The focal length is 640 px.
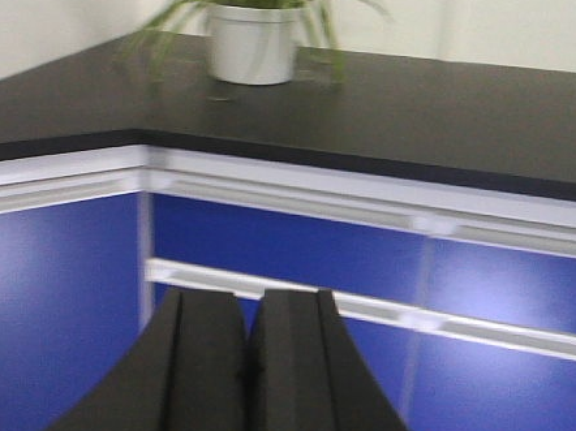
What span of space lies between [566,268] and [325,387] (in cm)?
83.3

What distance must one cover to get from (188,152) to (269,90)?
0.904ft

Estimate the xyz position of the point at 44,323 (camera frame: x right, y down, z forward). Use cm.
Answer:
(-34.2, 15.2, 90.2)

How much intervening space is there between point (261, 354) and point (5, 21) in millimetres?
1052

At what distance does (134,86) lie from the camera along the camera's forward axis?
3.385ft

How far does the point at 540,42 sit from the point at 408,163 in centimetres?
79.2

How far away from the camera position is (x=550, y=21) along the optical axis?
1.386 meters

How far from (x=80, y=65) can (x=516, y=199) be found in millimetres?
785

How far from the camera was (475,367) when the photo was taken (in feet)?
3.051

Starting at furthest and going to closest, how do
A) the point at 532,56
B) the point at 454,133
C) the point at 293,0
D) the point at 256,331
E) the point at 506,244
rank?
1. the point at 532,56
2. the point at 293,0
3. the point at 454,133
4. the point at 506,244
5. the point at 256,331

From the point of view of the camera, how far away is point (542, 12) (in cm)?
138.1

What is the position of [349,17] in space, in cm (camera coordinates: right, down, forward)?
(14.2, -45.4, 145.1)

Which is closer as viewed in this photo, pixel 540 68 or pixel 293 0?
pixel 293 0

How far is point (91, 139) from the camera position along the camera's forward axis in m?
0.812

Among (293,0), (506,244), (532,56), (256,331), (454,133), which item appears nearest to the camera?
(256,331)

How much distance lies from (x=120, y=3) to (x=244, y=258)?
773 millimetres

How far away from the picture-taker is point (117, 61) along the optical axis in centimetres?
118.9

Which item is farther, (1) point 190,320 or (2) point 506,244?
(2) point 506,244

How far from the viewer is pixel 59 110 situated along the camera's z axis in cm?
89.0

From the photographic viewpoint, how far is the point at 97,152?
2.724 feet

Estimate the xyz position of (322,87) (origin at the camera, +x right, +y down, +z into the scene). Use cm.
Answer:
(6.1, -22.5, 111.9)

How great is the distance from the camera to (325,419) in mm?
83
